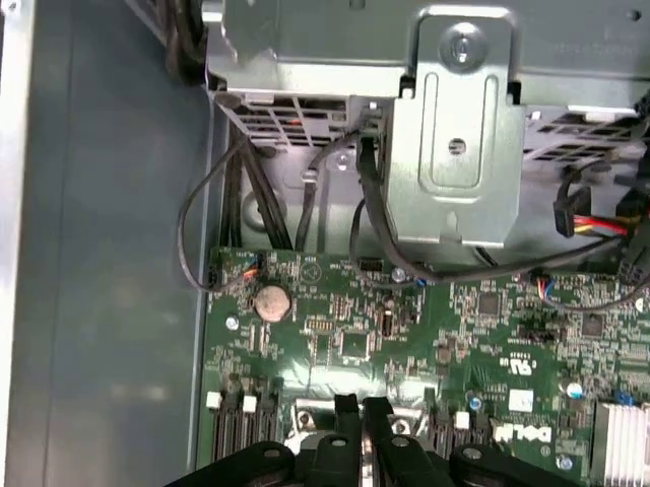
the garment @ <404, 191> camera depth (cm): not in the image
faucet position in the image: faucet not found
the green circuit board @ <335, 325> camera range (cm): 23
